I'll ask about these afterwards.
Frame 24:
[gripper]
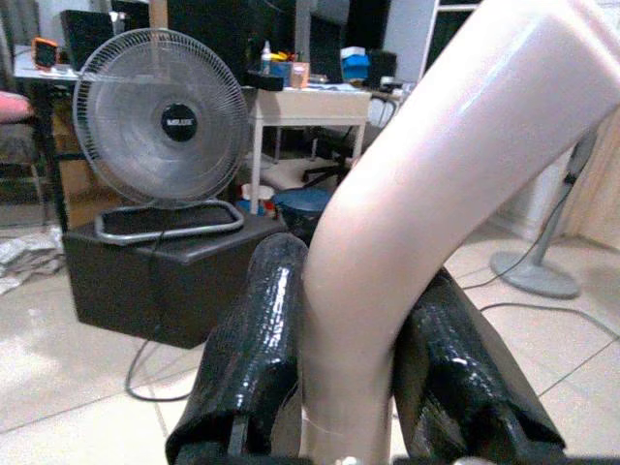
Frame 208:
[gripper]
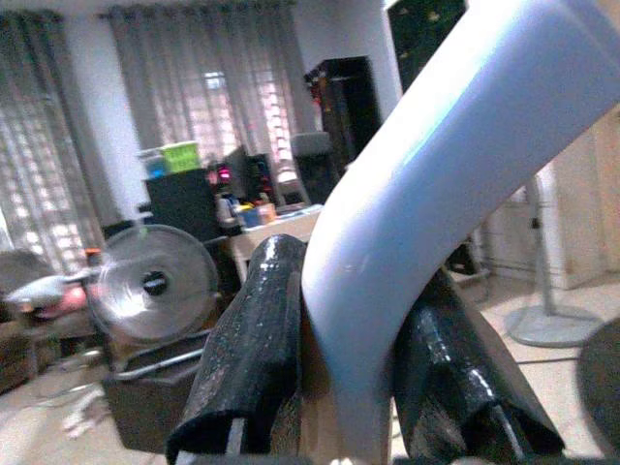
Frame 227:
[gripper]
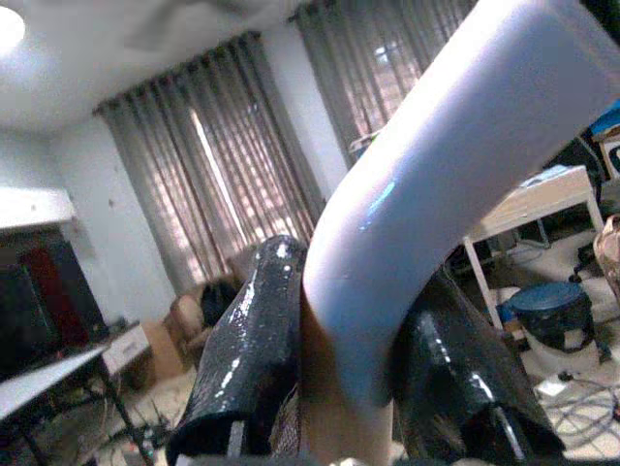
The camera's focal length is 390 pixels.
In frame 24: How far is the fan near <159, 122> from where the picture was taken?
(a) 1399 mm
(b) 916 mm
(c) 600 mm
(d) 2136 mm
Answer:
(b)
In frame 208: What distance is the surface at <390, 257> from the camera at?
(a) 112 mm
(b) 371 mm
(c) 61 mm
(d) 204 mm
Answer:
(c)
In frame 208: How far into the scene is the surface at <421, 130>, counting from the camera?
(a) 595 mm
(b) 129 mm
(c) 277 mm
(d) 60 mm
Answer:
(d)
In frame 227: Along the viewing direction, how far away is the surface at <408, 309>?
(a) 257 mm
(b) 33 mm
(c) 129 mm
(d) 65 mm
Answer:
(d)
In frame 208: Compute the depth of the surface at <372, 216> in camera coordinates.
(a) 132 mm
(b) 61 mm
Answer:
(b)
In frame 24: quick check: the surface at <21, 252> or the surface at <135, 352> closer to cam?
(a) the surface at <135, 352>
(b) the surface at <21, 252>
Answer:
(a)
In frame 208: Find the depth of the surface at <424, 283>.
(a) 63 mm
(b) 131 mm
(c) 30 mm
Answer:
(a)
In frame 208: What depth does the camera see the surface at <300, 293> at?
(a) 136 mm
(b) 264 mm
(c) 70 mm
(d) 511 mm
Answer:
(c)
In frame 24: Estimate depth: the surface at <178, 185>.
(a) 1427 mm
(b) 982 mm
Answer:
(b)
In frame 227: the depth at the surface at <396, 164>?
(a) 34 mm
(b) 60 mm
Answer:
(b)
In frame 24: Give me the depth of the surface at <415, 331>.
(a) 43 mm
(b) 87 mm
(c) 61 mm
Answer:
(c)
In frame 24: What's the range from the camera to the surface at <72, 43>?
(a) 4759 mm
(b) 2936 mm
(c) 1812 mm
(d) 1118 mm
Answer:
(d)
